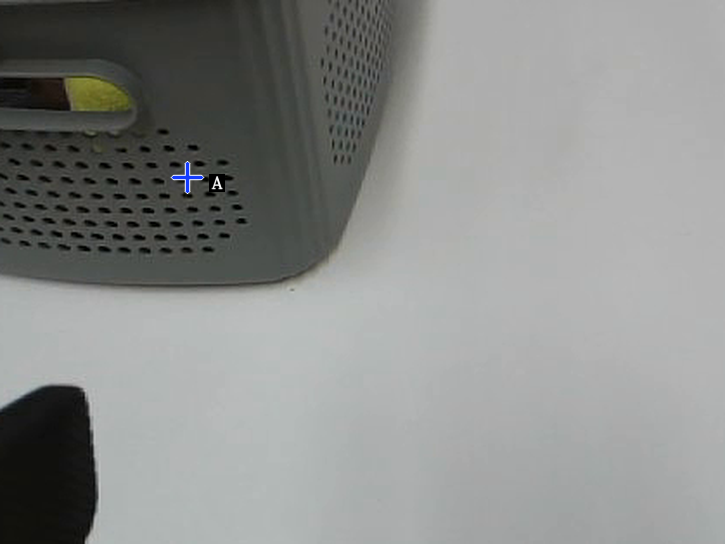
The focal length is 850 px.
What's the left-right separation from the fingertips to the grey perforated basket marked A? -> 108 mm to the left
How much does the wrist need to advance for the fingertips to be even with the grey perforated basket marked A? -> 258 mm
